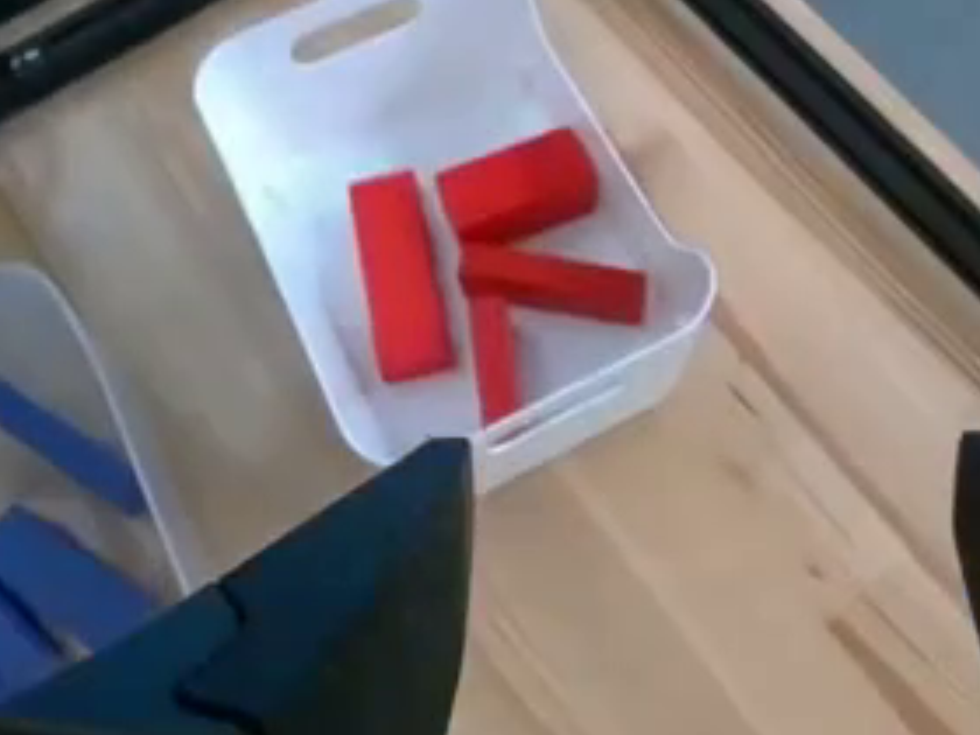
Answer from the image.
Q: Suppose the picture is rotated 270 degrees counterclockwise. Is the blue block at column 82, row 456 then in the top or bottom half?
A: Top
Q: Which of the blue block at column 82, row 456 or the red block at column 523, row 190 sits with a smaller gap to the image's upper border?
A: The red block
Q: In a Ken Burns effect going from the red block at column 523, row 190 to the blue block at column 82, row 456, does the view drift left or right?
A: Left
